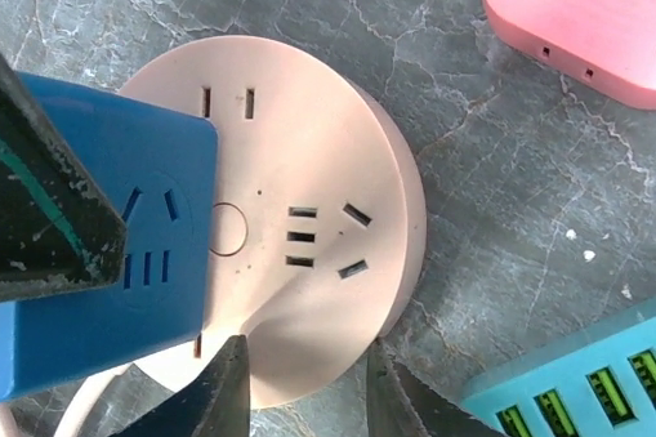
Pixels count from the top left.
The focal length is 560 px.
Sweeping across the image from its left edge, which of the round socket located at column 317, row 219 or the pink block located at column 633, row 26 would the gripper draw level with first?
the round socket
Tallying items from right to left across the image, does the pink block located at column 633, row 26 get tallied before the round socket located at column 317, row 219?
yes
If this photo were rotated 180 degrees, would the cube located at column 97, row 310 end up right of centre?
yes
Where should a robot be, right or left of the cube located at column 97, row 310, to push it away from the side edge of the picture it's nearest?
left
